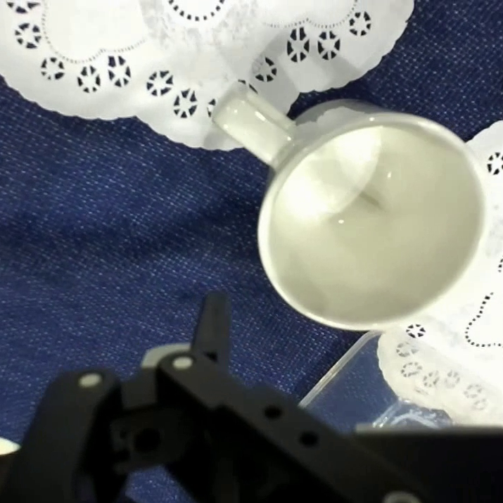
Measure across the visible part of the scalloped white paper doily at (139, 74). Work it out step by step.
Physical size ≈ 17.9 cm
Edges: (1, 74), (362, 74)
Size in pixels = 362 - 1 = 361 px
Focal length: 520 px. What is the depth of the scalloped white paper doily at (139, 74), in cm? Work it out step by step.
Depth = focal length × physical size / size in pixels = 520 × 17.9 / 361 = 25.8 cm
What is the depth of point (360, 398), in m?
0.366
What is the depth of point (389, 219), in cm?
26.4
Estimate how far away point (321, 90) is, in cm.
26.9
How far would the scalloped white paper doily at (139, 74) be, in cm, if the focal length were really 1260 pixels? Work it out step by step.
Depth = focal length × physical size / size in pixels = 1260 × 17.9 / 361 = 62.5 cm
